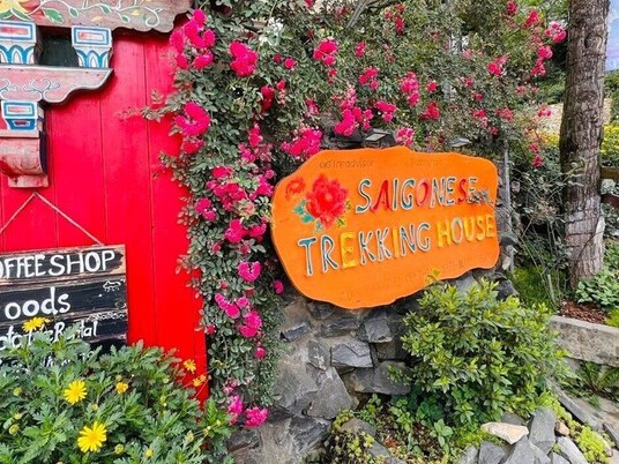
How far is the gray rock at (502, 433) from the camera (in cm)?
214.1
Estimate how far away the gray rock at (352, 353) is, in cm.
231.6
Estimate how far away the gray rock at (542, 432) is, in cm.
223.2
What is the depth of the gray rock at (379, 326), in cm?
239.8
